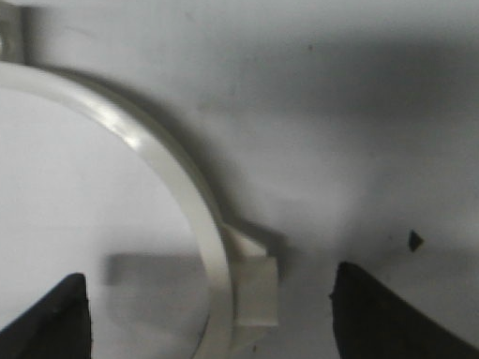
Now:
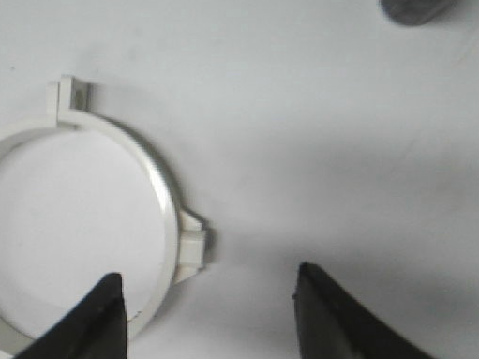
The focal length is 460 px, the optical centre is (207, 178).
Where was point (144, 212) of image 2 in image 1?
out of view
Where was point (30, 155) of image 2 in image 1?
out of view
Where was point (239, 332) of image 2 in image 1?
out of view
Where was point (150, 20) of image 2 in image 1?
out of view
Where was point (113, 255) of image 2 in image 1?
out of view
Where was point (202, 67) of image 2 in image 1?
out of view
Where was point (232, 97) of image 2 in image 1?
out of view
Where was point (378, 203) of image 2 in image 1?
out of view
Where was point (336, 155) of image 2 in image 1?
out of view
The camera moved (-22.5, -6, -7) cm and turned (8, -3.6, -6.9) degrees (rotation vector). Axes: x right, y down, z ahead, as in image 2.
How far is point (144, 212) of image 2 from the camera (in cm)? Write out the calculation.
Same point in image 1: out of view, so can't triangulate
Depth ≈ 22.9 cm
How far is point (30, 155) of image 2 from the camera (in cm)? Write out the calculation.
Same point in image 1: out of view, so can't triangulate
Depth ≈ 23.3 cm
